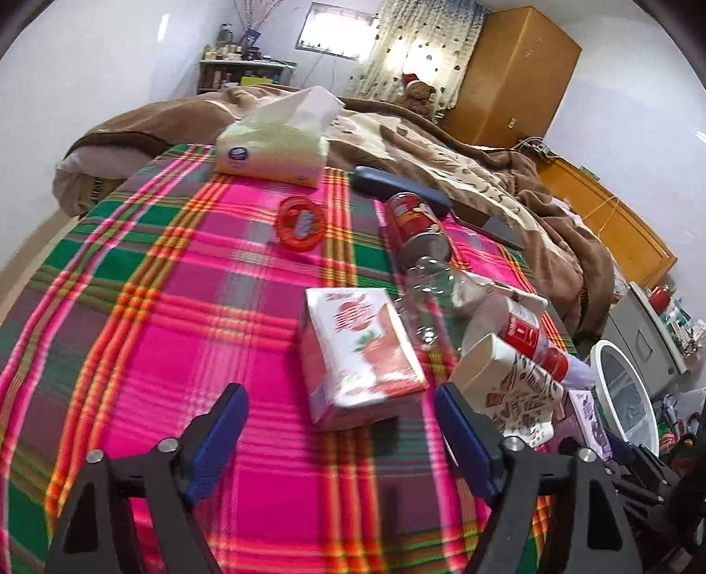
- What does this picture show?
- A two-fingered gripper faces a table with a plaid cloth holding a carton, a can, a tissue pack and other items, with a bed and furniture in the room behind.
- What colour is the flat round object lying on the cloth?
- The flat round object is red.
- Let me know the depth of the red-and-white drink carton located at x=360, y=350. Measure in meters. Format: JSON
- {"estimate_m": 0.137}
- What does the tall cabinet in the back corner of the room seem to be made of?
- The tall cabinet seems to be made of wood.
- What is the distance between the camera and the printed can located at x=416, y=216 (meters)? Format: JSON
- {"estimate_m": 0.253}
